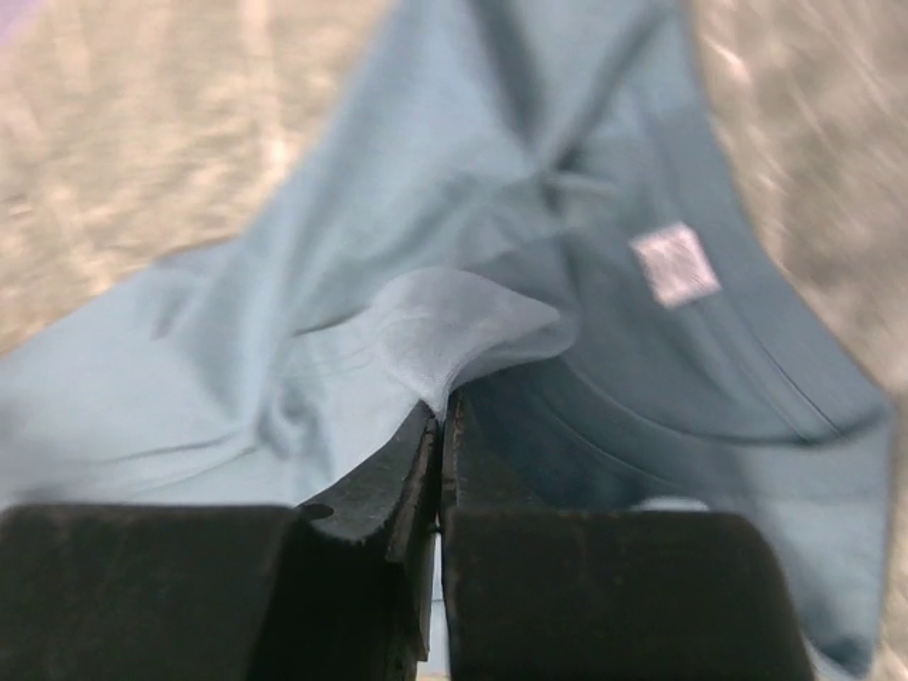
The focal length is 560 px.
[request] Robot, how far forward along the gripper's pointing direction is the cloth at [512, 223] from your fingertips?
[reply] It's 10.5 centimeters.
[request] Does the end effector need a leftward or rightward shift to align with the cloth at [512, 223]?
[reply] Going by the photo, right.
